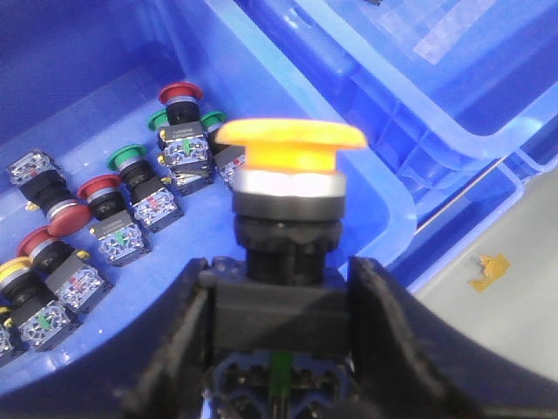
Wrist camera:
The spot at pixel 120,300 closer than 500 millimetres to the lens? Yes
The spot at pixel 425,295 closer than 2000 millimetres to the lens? Yes
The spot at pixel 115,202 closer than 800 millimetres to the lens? Yes
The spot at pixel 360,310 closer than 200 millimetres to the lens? Yes
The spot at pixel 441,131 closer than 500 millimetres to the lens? Yes
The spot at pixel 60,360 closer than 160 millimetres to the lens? No
